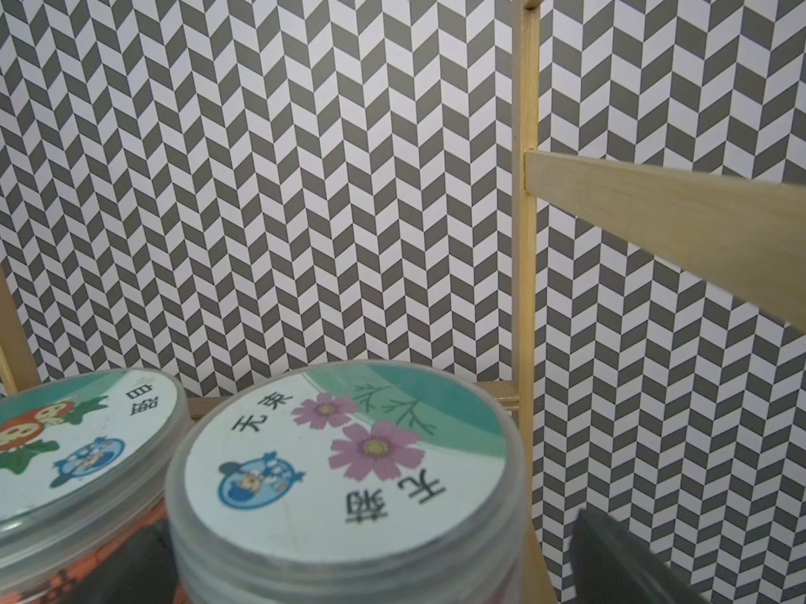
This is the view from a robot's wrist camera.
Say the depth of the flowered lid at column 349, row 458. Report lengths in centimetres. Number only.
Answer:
9.2
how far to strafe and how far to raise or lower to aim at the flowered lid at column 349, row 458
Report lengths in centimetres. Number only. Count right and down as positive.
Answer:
[0.0, -1.7]
